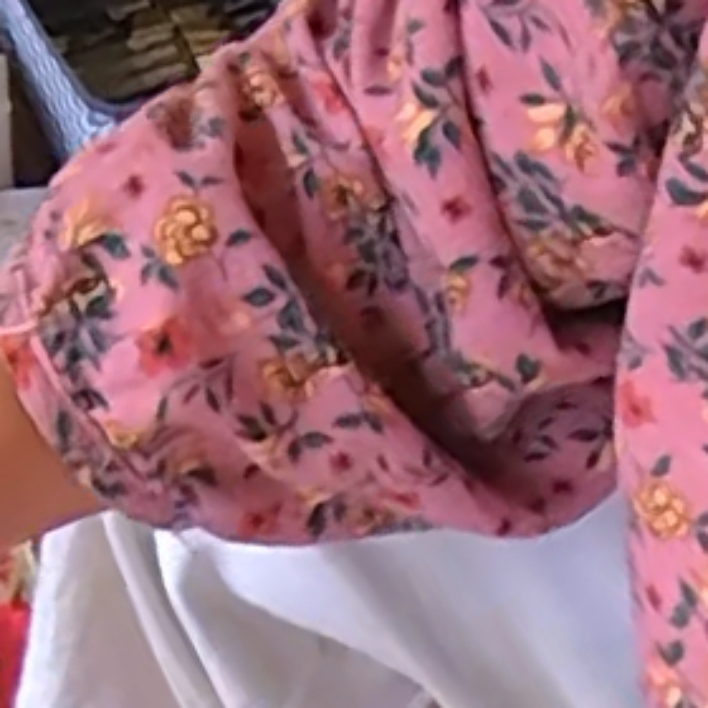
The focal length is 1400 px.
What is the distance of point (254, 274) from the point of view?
0.300 meters

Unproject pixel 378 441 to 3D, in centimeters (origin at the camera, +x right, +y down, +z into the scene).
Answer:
(0.5, 1.9, 32.3)

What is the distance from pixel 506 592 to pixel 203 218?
6.53 inches

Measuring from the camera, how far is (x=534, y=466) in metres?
0.373

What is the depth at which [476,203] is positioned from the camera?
303 millimetres

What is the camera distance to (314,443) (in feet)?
1.052

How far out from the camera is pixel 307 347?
30.8 cm

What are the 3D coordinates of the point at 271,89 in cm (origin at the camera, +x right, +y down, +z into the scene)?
(-2.0, -6.4, 33.2)

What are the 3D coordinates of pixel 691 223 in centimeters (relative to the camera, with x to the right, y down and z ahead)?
(6.4, -2.5, 26.7)

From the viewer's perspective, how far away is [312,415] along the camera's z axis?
1.040ft

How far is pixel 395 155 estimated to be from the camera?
1.001 feet

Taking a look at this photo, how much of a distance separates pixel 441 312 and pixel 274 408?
1.83 inches

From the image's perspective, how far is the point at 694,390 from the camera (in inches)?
11.53

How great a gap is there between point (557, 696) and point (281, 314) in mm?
165

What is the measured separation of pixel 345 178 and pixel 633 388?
0.079m

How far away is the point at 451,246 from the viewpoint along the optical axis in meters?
0.307

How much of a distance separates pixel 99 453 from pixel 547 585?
6.03 inches
